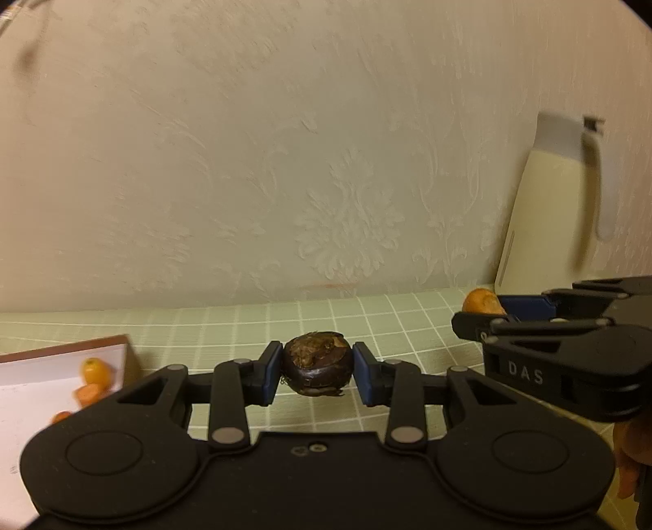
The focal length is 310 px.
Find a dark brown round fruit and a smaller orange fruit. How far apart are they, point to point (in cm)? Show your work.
Dark brown round fruit: at (318, 359), depth: about 13.9 cm
Smaller orange fruit: at (96, 370), depth: about 22.3 cm
Gap across the image: about 22.1 cm
Depth gap = 22.3 - 13.9 = 8.4 cm
Straight-line distance = sqrt(gap across the image^2 + depth gap^2) = sqrt(22.1^2 + 8.4^2) = 23.6 cm
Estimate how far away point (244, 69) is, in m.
0.267
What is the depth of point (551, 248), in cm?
27.8
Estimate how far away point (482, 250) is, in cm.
41.5
